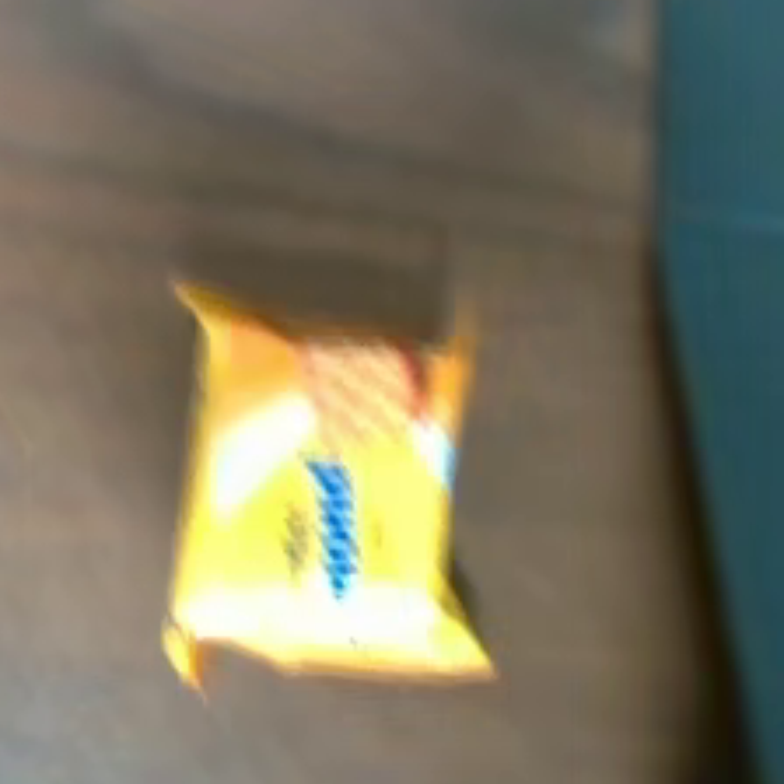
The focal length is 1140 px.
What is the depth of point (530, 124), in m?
0.259
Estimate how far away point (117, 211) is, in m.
0.242
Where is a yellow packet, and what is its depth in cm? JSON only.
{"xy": [316, 523], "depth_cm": 21.0}
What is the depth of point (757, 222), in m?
0.262
